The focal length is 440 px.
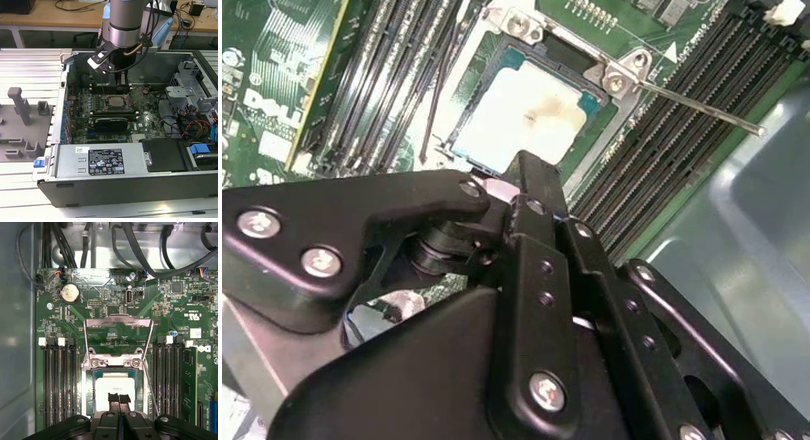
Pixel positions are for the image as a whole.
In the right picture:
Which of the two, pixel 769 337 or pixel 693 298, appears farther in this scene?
pixel 693 298

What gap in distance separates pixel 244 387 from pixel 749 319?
16.0 centimetres

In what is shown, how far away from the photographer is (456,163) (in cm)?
20.1

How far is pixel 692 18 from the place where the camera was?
173mm

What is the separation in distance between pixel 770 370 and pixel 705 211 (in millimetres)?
80

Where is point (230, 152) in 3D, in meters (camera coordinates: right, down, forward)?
(-0.136, -0.032, 0.201)

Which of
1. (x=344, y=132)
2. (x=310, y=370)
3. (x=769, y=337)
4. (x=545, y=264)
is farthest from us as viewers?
(x=344, y=132)

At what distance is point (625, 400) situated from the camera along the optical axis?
0.077 metres

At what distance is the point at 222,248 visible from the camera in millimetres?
62

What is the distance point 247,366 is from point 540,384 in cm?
4.3

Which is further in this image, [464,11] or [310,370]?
[464,11]

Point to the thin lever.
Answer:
(701,108)

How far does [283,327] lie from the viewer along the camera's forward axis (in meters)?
0.066

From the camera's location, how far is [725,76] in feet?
0.604

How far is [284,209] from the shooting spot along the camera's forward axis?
7.3 cm

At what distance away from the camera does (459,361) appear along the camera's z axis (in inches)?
2.73

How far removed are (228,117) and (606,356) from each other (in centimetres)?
19.7

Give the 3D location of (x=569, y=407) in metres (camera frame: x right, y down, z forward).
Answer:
(0.007, 0.026, 0.063)
